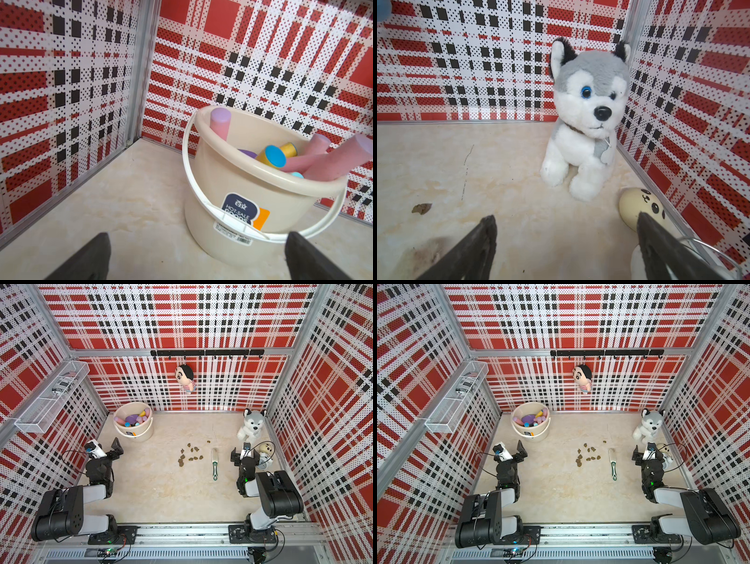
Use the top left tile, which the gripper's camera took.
If the gripper were to line up with the cream bucket at 215,230, would it shift left or right?
Answer:
Right
Would the cream bucket at 215,230 remain out ahead of the end effector after it moves 22 centimetres forward?
Answer:
No
